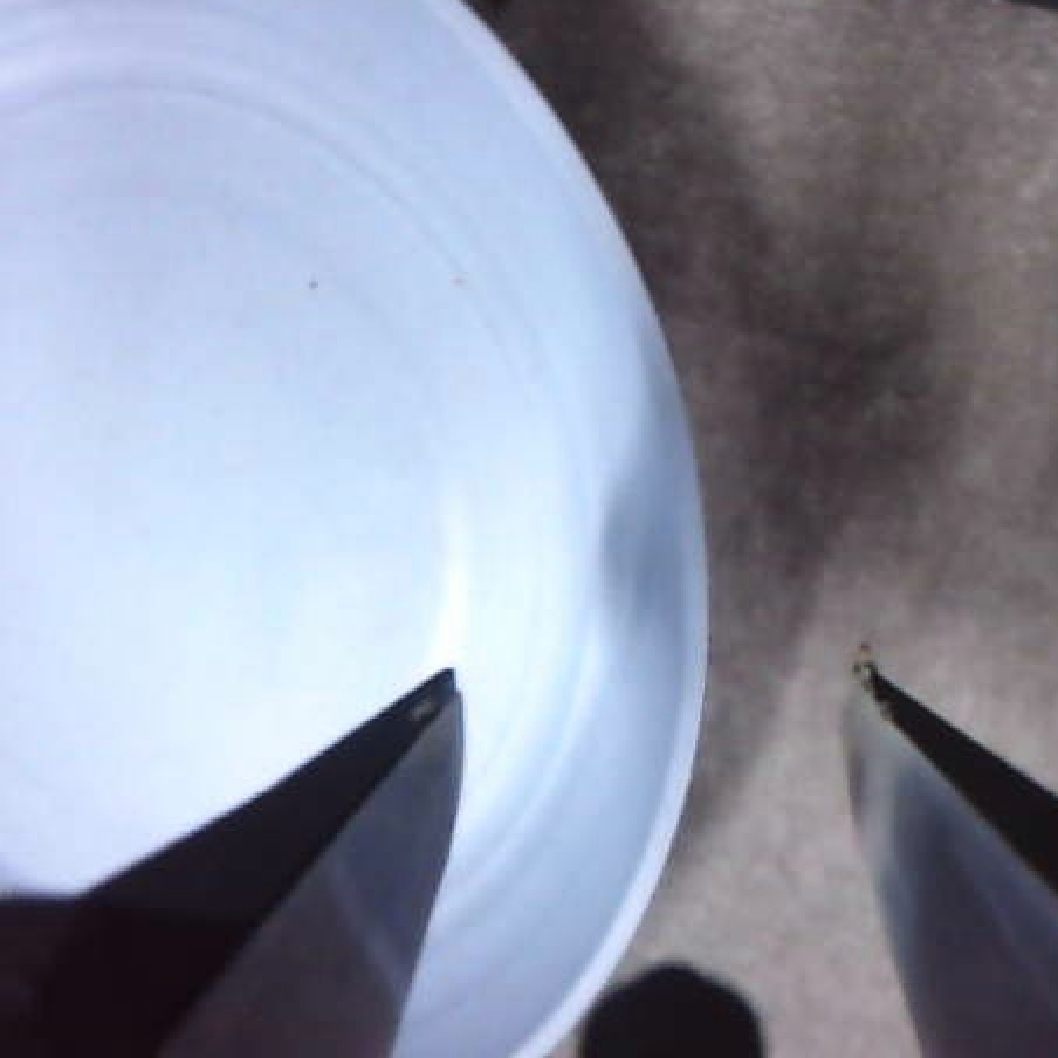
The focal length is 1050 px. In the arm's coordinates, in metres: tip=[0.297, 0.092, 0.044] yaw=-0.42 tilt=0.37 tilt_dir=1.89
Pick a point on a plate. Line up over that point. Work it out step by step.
Plate: at (291, 408)
Where the gripper would land: (685, 717)
Error right in the picture ≈ -0.069 m
Error up in the picture ≈ 0.037 m
Picture right, in the arm's axes = (cos(yaw), sin(yaw)) = (cos(-0.42), sin(-0.42)) = (0.913, -0.408)
Picture up, in the arm's axes = (-sin(yaw), cos(yaw)) = (0.408, 0.913)
Move = error right × picture right + error up × picture up = -0.069 × (0.913, -0.408) + 0.037 × (0.408, 0.913) = (-0.048, 0.062) m
Goal = tip + move = (0.297, 0.092) + (-0.048, 0.062) = (0.249, 0.154) m
Length of the move = √((-0.048)² + 0.062²) = 0.078 m
Lined up before the move (within 0.02 m)? 0.078 ≥ 0.02, so no
